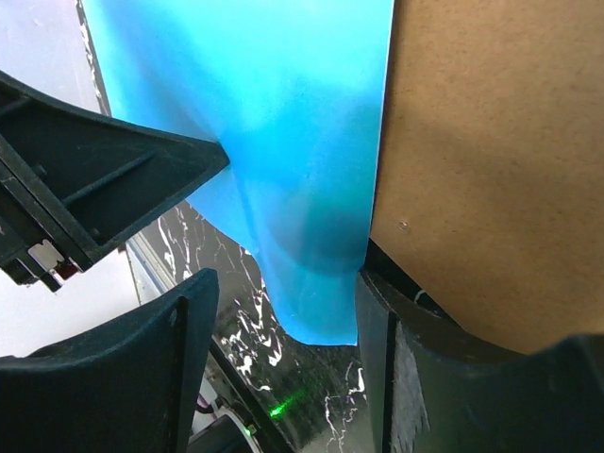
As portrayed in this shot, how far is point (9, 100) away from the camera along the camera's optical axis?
15.1 cm

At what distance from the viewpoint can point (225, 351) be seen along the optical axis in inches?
13.49

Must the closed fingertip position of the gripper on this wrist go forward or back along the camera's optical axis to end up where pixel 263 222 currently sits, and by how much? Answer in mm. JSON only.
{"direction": "forward", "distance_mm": 46}

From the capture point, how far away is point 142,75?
25.1cm

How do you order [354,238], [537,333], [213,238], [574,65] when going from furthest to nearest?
[213,238]
[354,238]
[537,333]
[574,65]

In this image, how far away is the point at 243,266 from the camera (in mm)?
243

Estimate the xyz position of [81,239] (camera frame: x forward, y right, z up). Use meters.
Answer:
(0.146, -0.079, -0.005)

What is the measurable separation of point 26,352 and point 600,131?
0.654 metres

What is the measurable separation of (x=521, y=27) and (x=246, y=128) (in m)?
0.117

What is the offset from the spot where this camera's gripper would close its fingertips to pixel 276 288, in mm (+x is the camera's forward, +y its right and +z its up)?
(59, -6, -12)

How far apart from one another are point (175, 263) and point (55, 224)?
0.226 metres

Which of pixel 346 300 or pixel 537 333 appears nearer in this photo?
pixel 537 333

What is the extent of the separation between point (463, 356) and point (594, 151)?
0.156ft

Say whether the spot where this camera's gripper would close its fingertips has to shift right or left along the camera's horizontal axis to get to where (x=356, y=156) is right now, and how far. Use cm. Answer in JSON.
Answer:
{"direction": "right", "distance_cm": 2.4}

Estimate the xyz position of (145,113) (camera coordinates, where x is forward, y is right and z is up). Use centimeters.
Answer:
(27.5, -10.5, 7.6)

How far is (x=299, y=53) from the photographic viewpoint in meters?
0.133

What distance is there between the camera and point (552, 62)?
0.256 ft

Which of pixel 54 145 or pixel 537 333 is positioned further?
pixel 54 145

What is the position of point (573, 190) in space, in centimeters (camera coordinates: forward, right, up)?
(8.3, 5.6, 0.7)

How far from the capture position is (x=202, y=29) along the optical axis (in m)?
0.175

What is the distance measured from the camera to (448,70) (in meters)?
0.095

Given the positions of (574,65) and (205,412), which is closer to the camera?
(574,65)

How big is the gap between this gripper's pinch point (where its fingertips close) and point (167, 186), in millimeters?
71

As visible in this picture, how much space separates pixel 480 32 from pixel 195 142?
0.446 ft

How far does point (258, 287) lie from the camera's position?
236mm

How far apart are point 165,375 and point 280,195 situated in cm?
9.7

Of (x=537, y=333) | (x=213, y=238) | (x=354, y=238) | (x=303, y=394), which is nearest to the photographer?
(x=537, y=333)
